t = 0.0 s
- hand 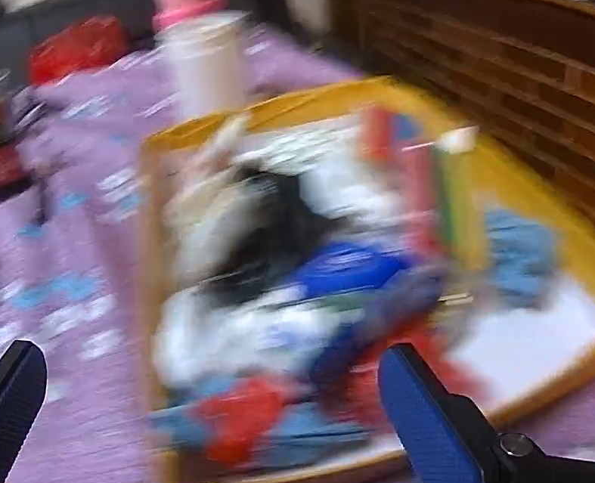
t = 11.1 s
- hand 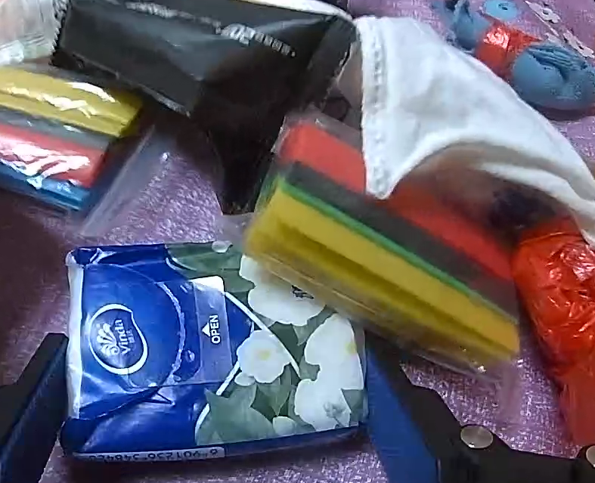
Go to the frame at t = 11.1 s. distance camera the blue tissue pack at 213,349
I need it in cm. about 10.5 cm
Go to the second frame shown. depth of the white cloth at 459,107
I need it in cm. about 11.0 cm
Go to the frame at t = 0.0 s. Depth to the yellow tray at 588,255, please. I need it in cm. about 22.1 cm
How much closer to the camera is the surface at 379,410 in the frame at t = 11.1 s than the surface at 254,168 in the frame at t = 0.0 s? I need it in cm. 20.4 cm
